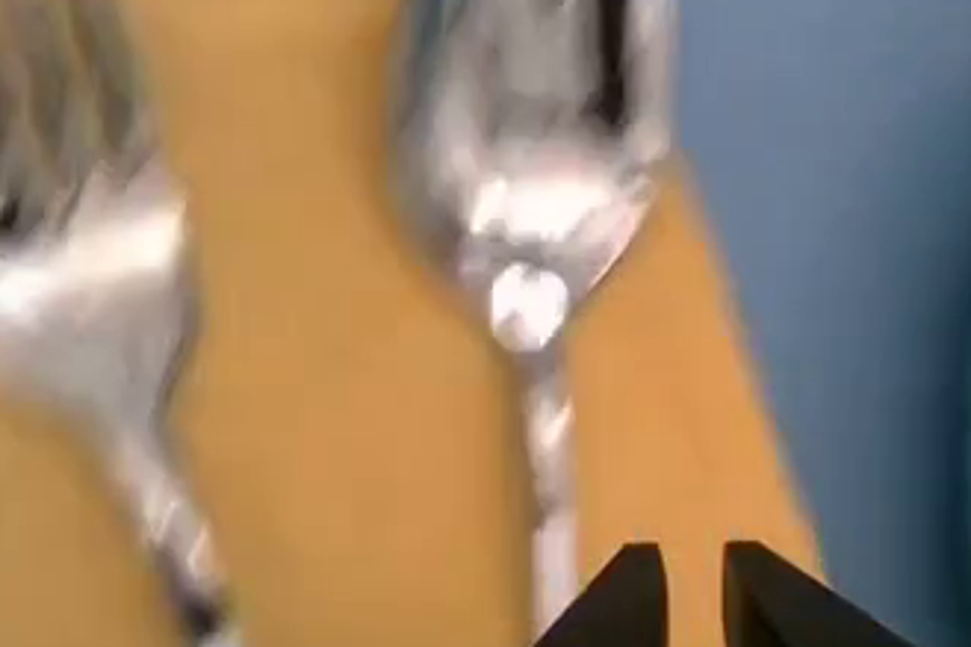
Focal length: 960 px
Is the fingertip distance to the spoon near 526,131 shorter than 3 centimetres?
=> No
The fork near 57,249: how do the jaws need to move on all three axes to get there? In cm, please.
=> Left: 7.3 centimetres, then up: 3.5 centimetres, then forward: 1.4 centimetres
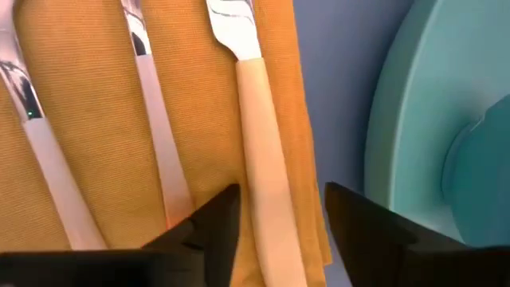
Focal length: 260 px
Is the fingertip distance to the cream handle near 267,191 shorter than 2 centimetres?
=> Yes
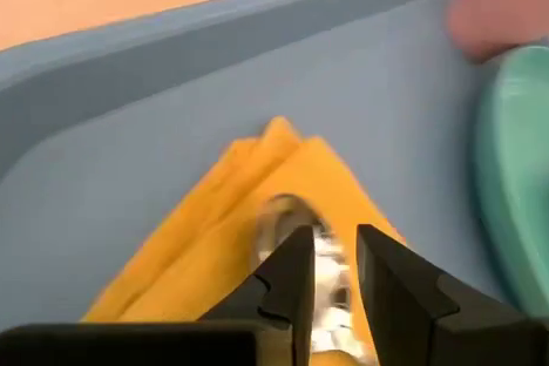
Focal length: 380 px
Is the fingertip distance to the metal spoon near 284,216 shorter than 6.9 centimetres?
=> Yes
